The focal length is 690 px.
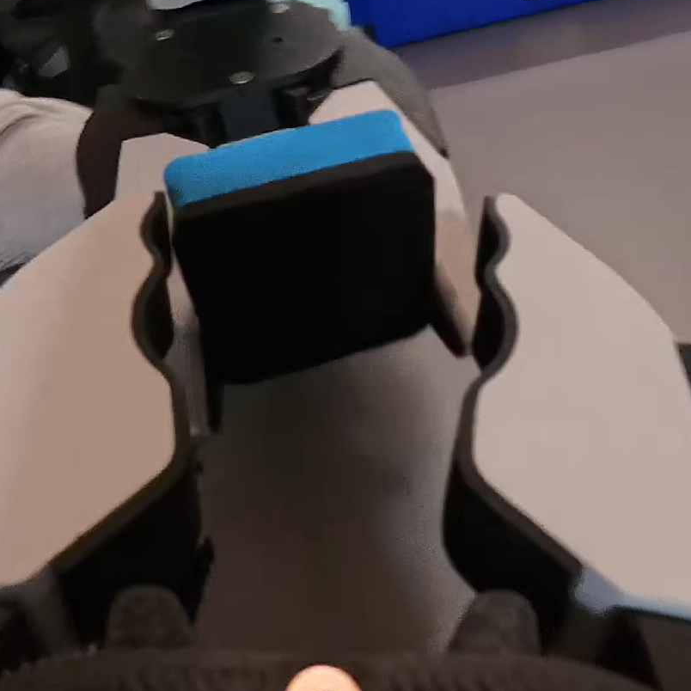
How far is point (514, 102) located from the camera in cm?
40.8

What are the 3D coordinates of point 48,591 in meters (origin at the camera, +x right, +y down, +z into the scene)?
(-0.027, 0.021, 0.066)

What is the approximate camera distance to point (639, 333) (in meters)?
0.096

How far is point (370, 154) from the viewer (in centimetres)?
12.4

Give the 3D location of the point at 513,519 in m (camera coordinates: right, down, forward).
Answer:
(0.016, 0.016, 0.073)

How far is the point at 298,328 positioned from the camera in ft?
0.480

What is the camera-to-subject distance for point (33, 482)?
7.4cm

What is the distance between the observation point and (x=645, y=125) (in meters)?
0.364

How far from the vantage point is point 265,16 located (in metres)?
0.220

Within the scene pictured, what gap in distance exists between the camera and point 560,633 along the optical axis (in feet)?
0.244

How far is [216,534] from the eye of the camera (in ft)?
0.812
